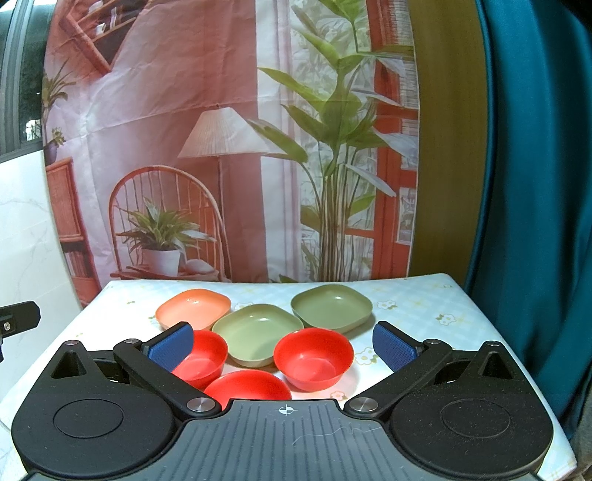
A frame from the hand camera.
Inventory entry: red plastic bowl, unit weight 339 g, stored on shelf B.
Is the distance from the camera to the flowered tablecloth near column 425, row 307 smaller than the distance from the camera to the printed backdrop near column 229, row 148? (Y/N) Y
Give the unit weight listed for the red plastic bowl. 339 g
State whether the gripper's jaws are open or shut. The gripper's jaws are open.
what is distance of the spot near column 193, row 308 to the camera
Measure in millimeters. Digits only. 583
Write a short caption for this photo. A robot gripper faces a table of red, orange and green dishes in front of a printed backdrop.
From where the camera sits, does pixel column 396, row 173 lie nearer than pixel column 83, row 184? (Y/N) Y
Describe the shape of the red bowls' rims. round
